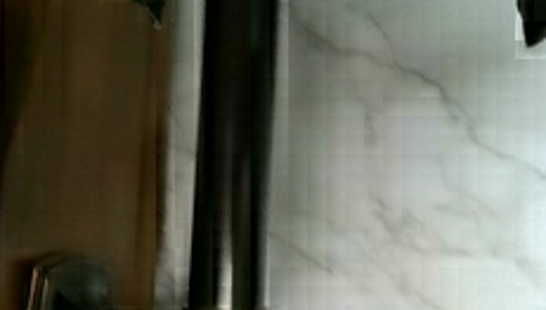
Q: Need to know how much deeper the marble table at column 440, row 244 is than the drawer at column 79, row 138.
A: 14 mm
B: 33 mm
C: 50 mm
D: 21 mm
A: C: 50 mm
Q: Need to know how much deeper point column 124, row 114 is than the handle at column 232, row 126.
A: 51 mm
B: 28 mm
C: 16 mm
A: A: 51 mm
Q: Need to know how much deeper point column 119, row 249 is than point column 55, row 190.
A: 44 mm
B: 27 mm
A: A: 44 mm
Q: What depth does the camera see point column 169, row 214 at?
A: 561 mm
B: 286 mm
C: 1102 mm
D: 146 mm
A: B: 286 mm
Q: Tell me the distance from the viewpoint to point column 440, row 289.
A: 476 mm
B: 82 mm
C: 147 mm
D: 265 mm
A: D: 265 mm
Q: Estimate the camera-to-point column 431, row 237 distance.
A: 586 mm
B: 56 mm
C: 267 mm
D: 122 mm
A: C: 267 mm
